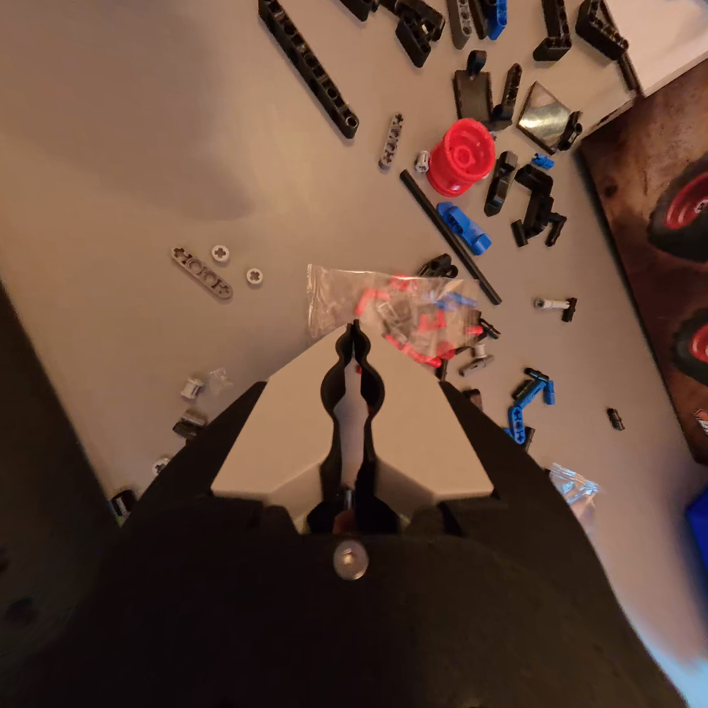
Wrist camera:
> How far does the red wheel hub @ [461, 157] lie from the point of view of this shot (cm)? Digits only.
16.5
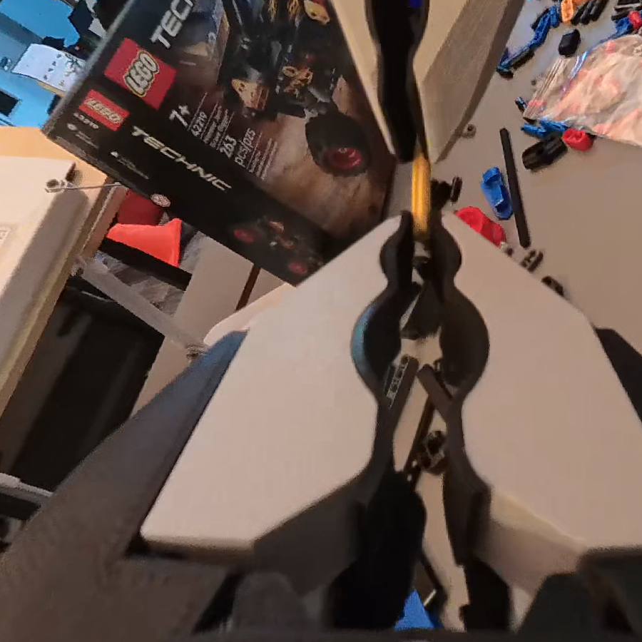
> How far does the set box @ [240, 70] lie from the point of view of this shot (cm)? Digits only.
36.2
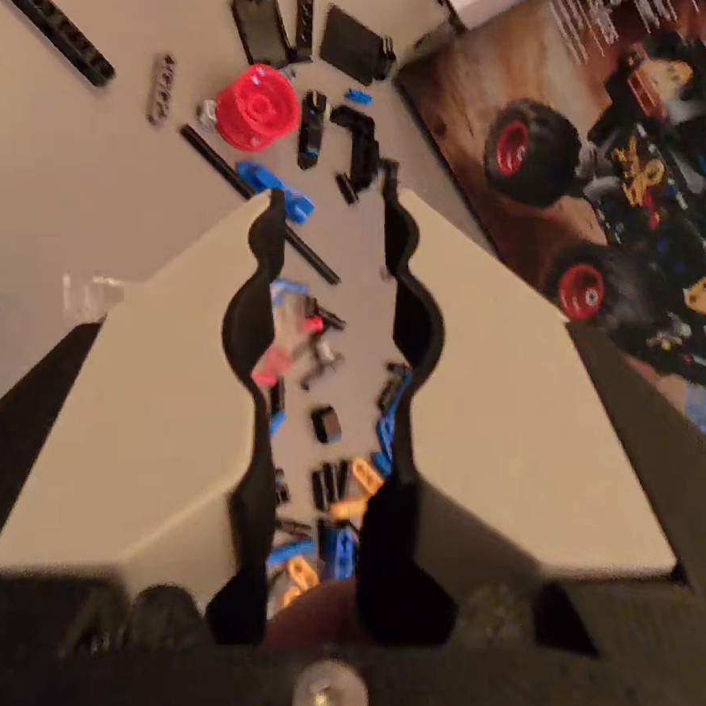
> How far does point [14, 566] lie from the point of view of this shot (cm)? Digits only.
6.6
